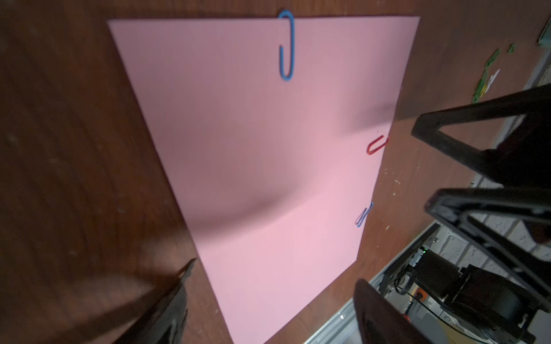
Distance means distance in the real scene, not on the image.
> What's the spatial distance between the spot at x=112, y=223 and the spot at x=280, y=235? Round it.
That's roughly 8 cm.
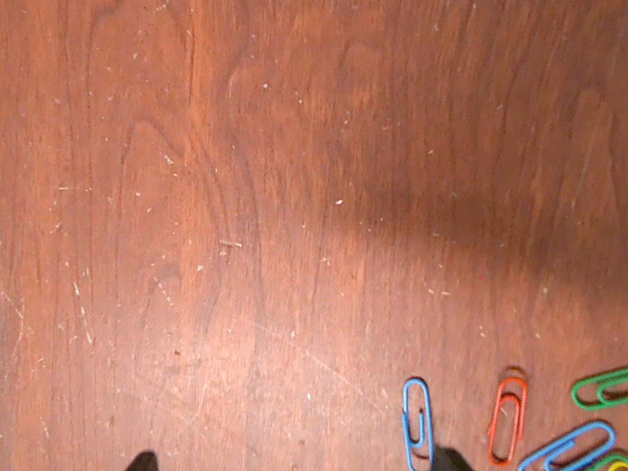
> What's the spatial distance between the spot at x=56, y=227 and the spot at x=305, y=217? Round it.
That's roughly 10 cm.
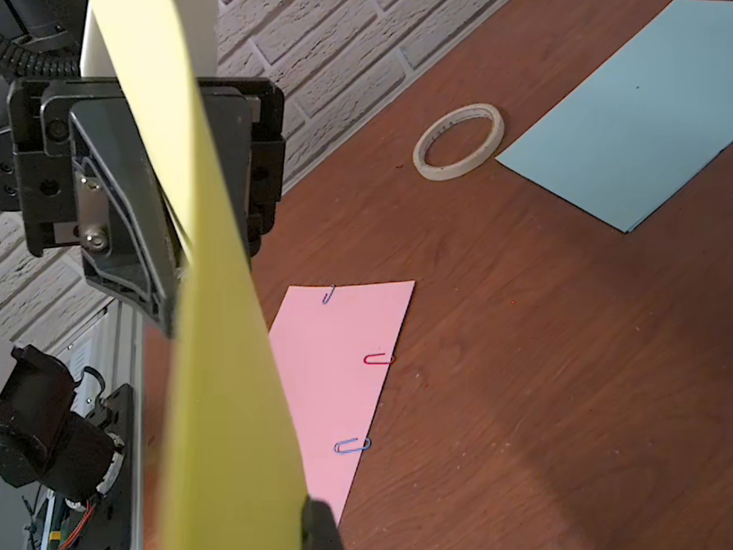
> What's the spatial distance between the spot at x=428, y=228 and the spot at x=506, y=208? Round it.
That's roughly 7 cm.
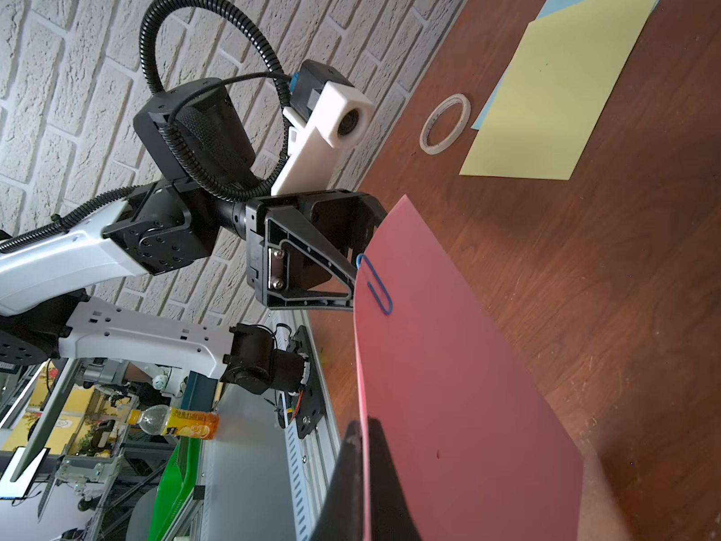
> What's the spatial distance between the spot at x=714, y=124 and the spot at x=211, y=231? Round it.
That's roughly 40 cm.
